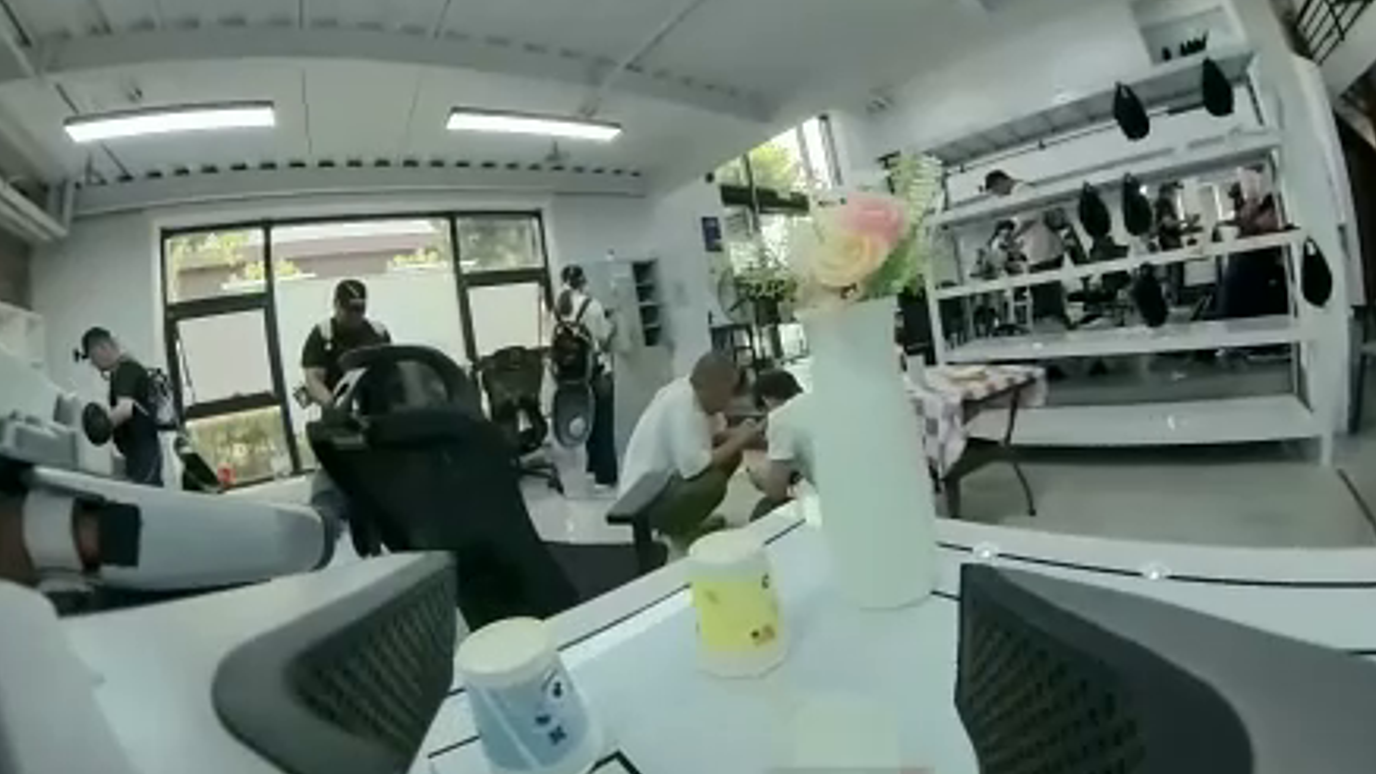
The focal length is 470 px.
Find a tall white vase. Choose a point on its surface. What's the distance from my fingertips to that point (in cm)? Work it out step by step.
Where the fingertips would meet: at (668, 559), depth ≈ 10.7 cm
Tall white vase: at (873, 486), depth ≈ 33.2 cm
Forward = object depth - fingertip depth = 33.2 - 10.7 = 22.5 cm
Right of the fingertips ≈ 13.7 cm
Down from the fingertips ≈ 5.9 cm
Straight-line distance = sqrt(forward^2 + right^2 + down^2) = sqrt(22.5^2 + 13.7^2 + 5.9^2) = 27.0 cm
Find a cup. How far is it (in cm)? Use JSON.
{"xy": [540, 734], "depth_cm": 20.4}
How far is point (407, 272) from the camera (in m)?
4.04
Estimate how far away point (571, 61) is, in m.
2.78
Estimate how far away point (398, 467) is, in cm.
70.5
